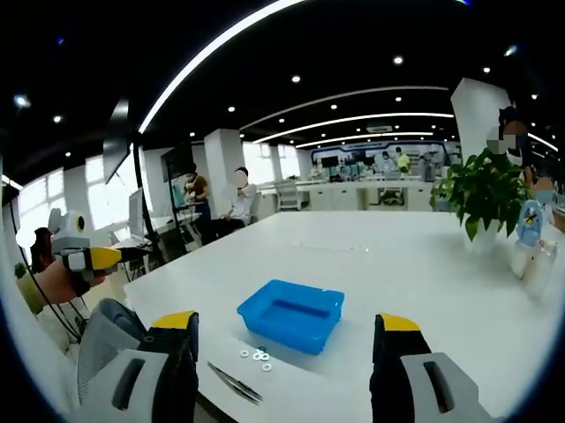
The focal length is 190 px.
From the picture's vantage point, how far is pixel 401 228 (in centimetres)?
70.2

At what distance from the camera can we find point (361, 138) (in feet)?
16.497

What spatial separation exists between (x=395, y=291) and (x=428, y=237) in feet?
1.249

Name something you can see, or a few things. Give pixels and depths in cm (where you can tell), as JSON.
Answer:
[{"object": "potted plant", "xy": [481, 189]}, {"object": "container", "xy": [291, 313], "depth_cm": 34.9}]

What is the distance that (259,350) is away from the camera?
26.5cm

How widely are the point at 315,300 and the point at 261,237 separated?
1.856ft

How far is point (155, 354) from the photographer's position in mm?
69

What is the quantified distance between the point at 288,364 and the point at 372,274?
12.47 inches

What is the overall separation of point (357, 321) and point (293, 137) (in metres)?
5.674

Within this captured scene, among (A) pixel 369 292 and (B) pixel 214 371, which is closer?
(B) pixel 214 371

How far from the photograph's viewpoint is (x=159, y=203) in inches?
141.73

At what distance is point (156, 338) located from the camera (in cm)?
8.4

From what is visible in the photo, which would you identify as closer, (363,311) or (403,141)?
(363,311)

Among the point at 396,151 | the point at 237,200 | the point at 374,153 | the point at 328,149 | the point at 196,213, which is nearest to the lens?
the point at 196,213

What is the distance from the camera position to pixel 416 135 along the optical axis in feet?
13.610

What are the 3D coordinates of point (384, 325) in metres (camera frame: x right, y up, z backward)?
(0.074, -0.076, -0.110)

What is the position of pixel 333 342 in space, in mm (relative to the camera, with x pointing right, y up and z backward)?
(81, -199, -261)

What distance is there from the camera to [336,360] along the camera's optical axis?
22.2 centimetres
